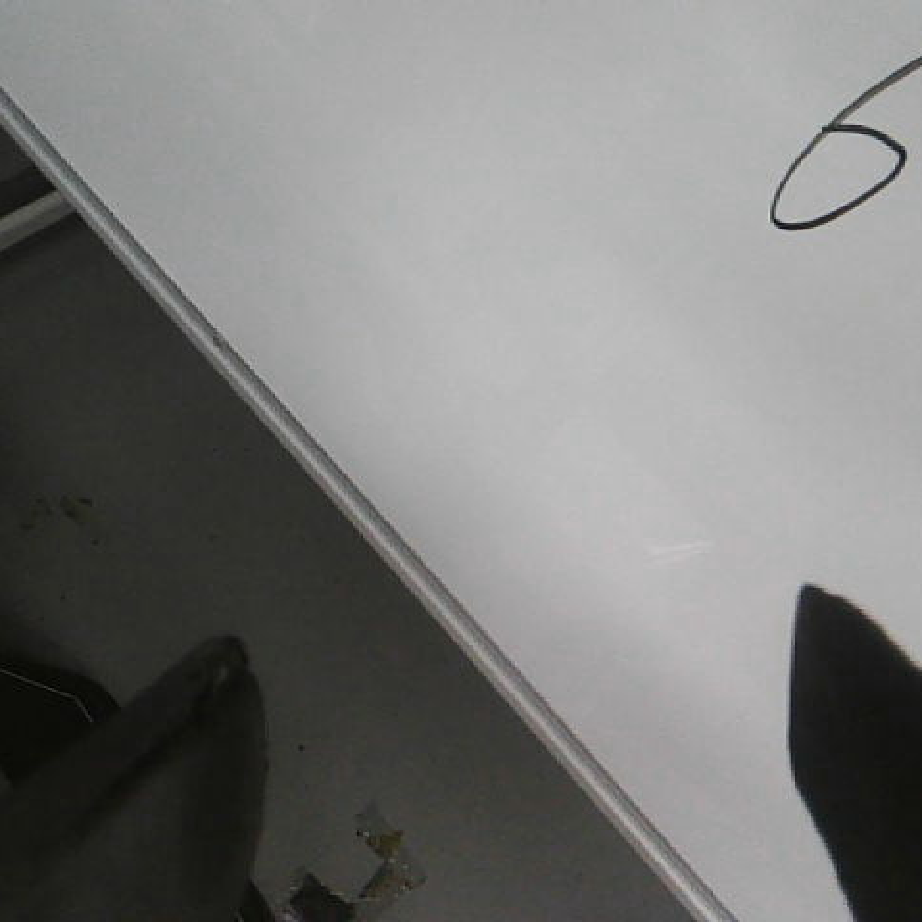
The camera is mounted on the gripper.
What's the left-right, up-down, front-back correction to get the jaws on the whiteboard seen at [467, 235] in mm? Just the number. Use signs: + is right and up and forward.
-25, 12, 300

